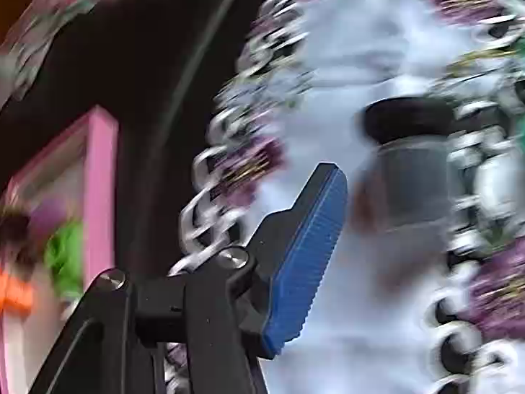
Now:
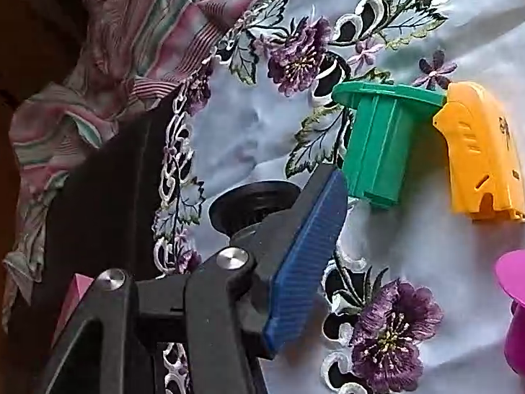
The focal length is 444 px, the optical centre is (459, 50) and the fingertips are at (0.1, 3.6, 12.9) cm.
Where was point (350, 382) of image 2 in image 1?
[454, 323]
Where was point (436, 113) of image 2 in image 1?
out of view
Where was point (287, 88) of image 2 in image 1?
[443, 17]
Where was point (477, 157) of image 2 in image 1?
out of view
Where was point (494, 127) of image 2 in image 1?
out of view
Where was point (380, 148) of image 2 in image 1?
out of view
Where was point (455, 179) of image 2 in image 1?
out of view
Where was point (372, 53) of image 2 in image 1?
out of view
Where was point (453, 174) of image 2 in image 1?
out of view
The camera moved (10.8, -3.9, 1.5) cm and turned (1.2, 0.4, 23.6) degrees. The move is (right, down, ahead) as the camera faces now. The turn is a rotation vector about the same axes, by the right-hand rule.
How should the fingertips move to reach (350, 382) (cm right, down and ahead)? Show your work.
Same point in image 1: (454, 323)
Lens distortion: too large to triangulate
Depth by eye: about 17.4 cm
Right of the camera: about -5.6 cm
Down from the camera: about 16.9 cm
Offset = (right, down, depth) - fingertips = (-5.6, 16.9, 17.4) - (0.1, 3.6, 12.9) = (-5.7, 13.3, 4.5) cm
Between the fingers? no
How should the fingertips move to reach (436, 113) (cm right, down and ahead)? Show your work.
Same point in image 1: out of view, so can't triangulate
Depth by eye: about 21.5 cm
Right of the camera = (x - centre x) * depth / focal length = (436 - 459) * 21.5 / 444 = -1.1 cm
Down from the camera = (y - centre y) * depth / focal length = (113 - 50) * 21.5 / 444 = 3.1 cm
Offset = (right, down, depth) - fingertips = (-1.1, 3.1, 21.5) - (0.1, 3.6, 12.9) = (-1.2, -0.5, 8.6) cm
Between the fingers? no
